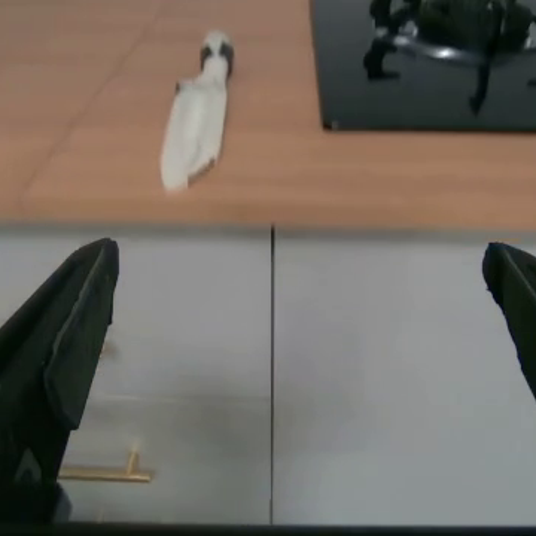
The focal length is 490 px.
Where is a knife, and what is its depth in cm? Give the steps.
Position in the image: (197, 119)
Endpoints: (173, 106), (224, 117)
Size in the image = √((224 - 173)² + (117 - 106)²) = 52 px
Real size ≈ 3.8 cm
Depth = focal length × real size / size in the image = 490 × 3.8 / 52 = 35.8 cm
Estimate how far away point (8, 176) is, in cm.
30.2
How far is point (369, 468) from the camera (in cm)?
62.5
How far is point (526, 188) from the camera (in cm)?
30.6
